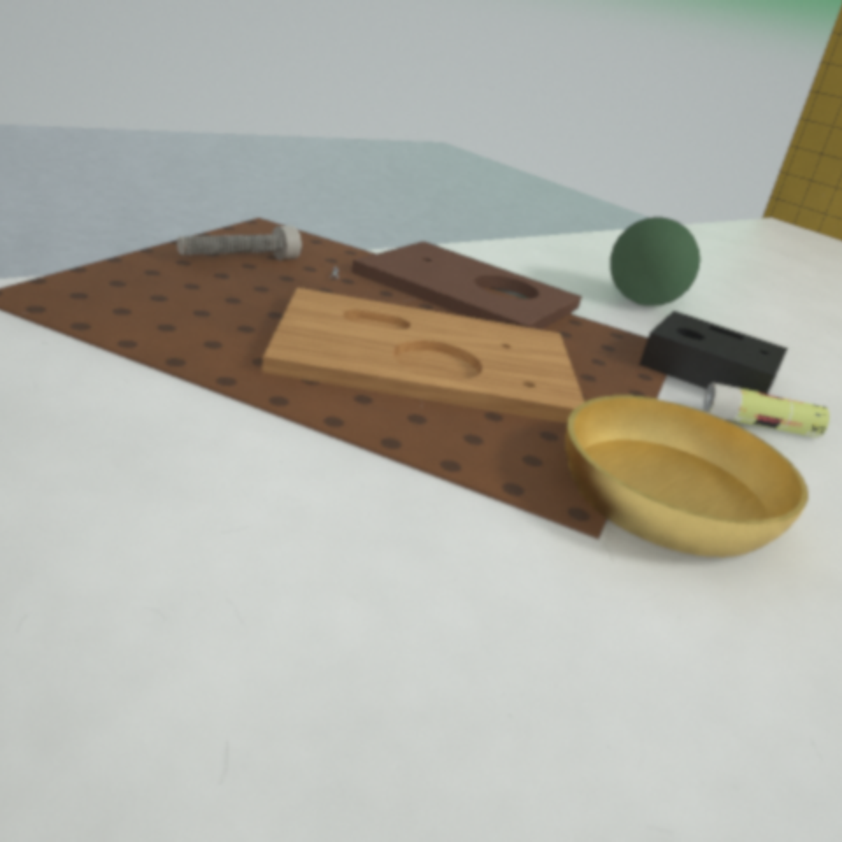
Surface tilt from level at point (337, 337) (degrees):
0 degrees
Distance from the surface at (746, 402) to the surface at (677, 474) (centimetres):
9.6 cm
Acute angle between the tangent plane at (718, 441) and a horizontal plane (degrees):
73 degrees
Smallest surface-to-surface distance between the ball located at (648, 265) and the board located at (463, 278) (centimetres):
4.5 cm
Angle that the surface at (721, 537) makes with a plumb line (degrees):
15 degrees
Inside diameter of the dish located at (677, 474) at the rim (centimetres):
10.0 cm
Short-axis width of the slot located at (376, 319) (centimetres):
2.1 cm
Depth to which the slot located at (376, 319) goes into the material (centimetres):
0.5 cm
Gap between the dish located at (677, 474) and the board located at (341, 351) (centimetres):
1.3 cm
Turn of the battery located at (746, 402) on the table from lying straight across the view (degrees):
6 degrees
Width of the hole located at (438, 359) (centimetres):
4.8 cm
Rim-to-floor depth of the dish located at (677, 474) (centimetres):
2.0 cm
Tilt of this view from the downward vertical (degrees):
62 degrees
